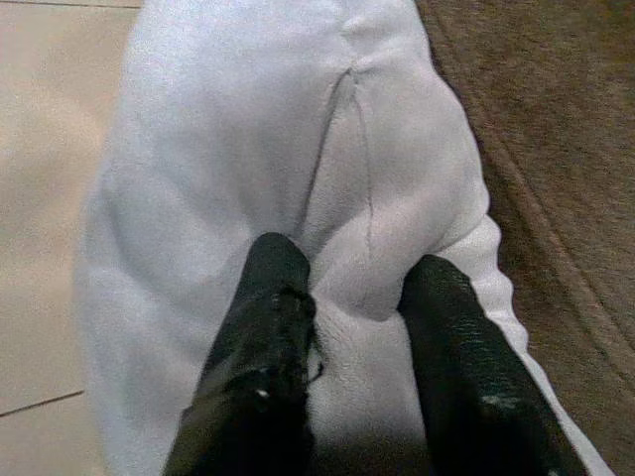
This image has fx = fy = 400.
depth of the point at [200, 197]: 100 mm
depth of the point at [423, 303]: 77 mm
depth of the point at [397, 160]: 86 mm
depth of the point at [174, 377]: 99 mm
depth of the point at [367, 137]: 85 mm
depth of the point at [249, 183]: 94 mm
